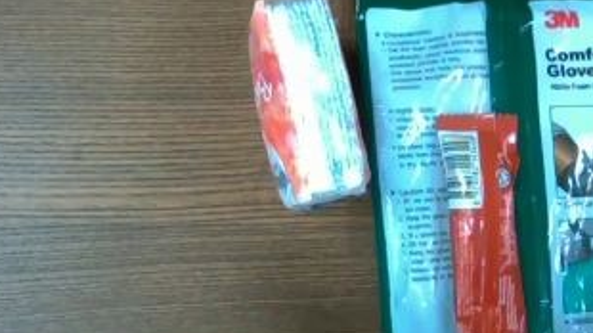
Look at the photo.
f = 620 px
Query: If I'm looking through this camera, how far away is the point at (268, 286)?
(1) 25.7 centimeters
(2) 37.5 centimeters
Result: 1
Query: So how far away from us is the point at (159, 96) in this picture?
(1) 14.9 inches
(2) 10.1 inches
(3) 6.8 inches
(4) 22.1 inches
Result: 2
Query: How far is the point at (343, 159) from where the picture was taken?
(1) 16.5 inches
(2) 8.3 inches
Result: 2
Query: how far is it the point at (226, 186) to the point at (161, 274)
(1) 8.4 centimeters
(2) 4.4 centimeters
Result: 2
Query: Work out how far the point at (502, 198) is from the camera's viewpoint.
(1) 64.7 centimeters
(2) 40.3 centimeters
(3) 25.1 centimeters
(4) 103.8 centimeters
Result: 3
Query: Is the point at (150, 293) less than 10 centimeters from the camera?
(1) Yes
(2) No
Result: 2
